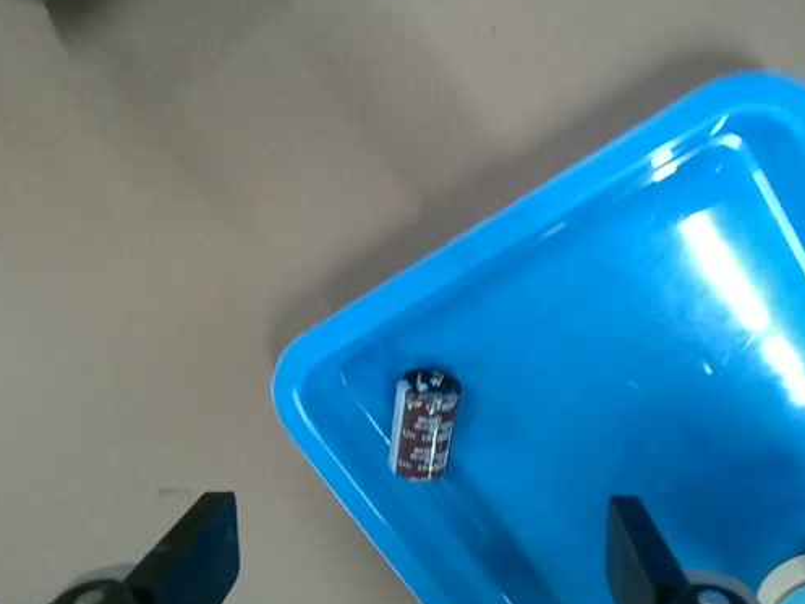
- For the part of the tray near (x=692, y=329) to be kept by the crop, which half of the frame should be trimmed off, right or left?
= left
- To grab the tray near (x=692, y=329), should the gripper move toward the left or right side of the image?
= right
